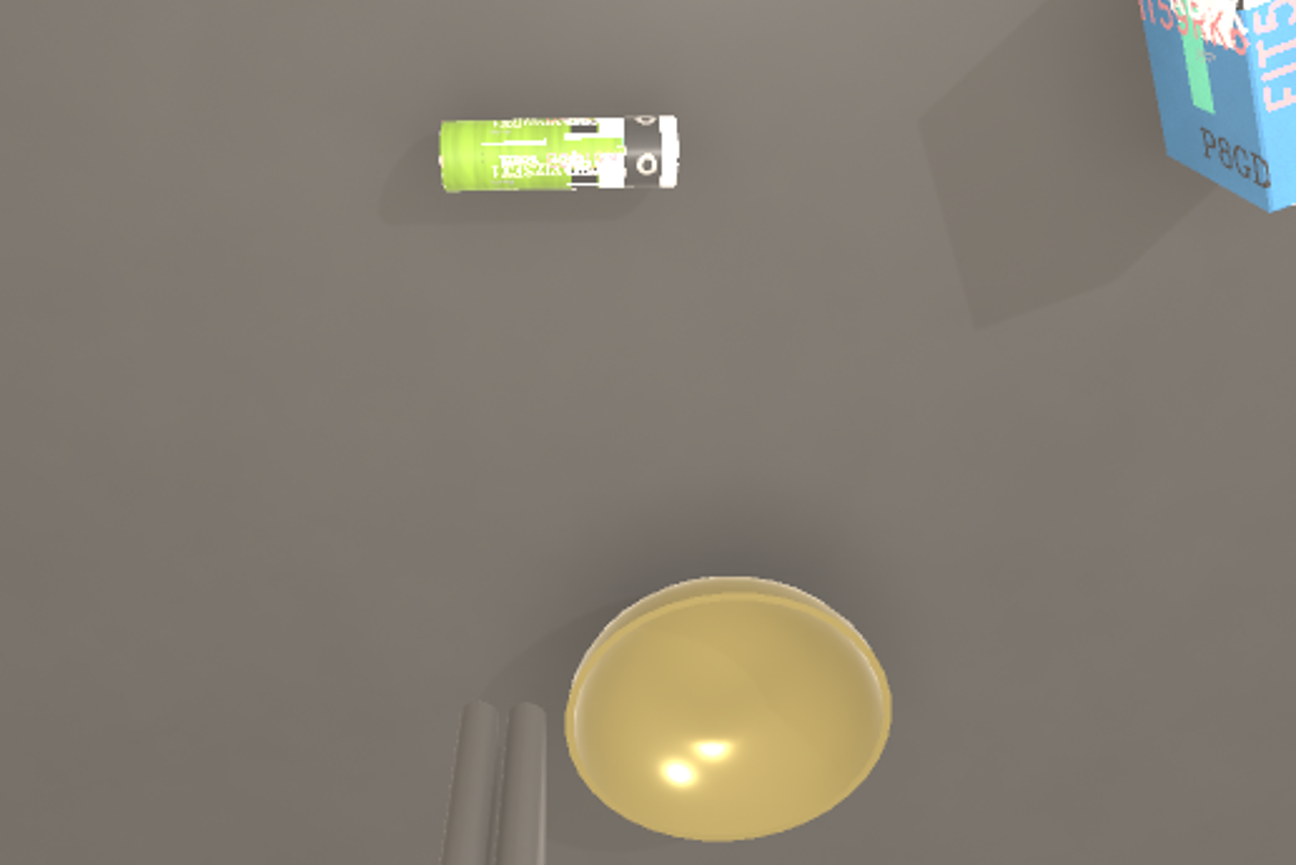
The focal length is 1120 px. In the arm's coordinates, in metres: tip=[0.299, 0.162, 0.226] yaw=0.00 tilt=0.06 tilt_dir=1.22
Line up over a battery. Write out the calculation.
Battery: at (557, 154)
Where the gripper would land: (547, 128)
Offset right in the picture ≈ 0.003 m
Offset up in the picture ≈ -0.006 m
Picture right, in the arm's axes = (cos(yaw), sin(yaw)) = (cos(0.00), sin(0.00)) = (1.000, 0.000)
Picture up, in the arm's axes = (-sin(yaw), cos(yaw)) = (0.000, 1.000)
Move = offset right · picture right + offset up · picture up = 0.003 · (1.000, 0.000) + (-0.006) · (0.000, 1.000) = (0.003, -0.006) m
New position = tip + move = (0.299, 0.162) + (0.003, -0.006) = (0.302, 0.156) m
Length of the move = √(0.003² + (-0.006)²) = 0.007 m
Lined up before moving (within 0.02 m)? 0.007 < 0.02, so yes
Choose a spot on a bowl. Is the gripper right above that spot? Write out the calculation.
Bowl: at (728, 710)
Where the gripper would land: (547, 128)
Offset right in the picture ≈ 0.071 m
Offset up in the picture ≈ -0.234 m
Picture right, in the arm's axes = (cos(yaw), sin(yaw)) = (cos(0.00), sin(0.00)) = (1.000, 0.000)
Picture up, in the arm's axes = (-sin(yaw), cos(yaw)) = (0.000, 1.000)
Move = offset right · picture right + offset up · picture up = 0.071 · (1.000, 0.000) + (-0.234) · (0.000, 1.000) = (0.071, -0.234) m
New position = tip + move = (0.299, 0.162) + (0.071, -0.234) = (0.370, -0.072) m
Length of the move = √(0.071² + (-0.234)²) = 0.245 m
Lined up (within 0.02 m)? 0.245 ≥ 0.02, so no
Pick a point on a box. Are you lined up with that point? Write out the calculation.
Box: at (1262, 31)
Where the gripper would land: (547, 128)
Offset right in the picture ≈ 0.177 m
Offset up in the picture ≈ 0.037 m
Picture right, in the arm's axes = (cos(yaw), sin(yaw)) = (cos(0.00), sin(0.00)) = (1.000, 0.000)
Picture up, in the arm's axes = (-sin(yaw), cos(yaw)) = (0.000, 1.000)
Move = offset right · picture right + offset up · picture up = 0.177 · (1.000, 0.000) + 0.037 · (0.000, 1.000) = (0.177, 0.037) m
New position = tip + move = (0.299, 0.162) + (0.177, 0.037) = (0.476, 0.199) m
Length of the move = √(0.177² + 0.037²) = 0.181 m
Lined up (within 0.02 m)? 0.181 ≥ 0.02, so no
